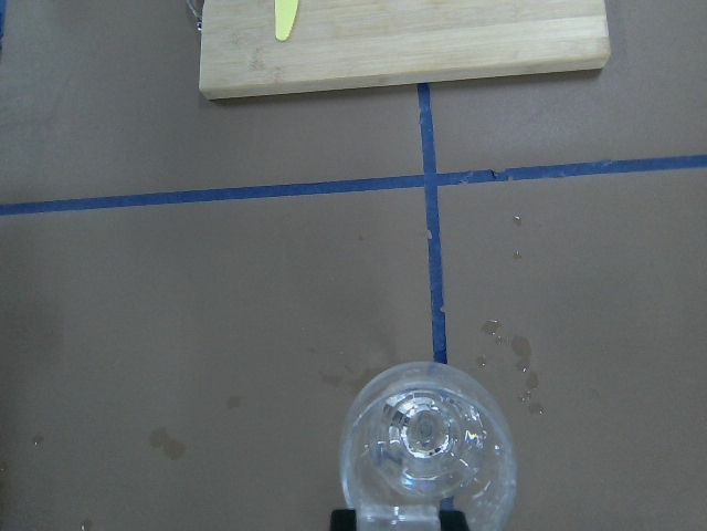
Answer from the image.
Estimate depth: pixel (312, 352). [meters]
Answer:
0.397m
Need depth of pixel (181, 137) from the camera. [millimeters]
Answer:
443mm
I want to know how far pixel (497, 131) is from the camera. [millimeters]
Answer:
409mm
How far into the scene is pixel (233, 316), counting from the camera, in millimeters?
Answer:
410mm
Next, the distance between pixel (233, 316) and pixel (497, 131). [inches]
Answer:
10.2in
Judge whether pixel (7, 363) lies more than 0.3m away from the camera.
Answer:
Yes
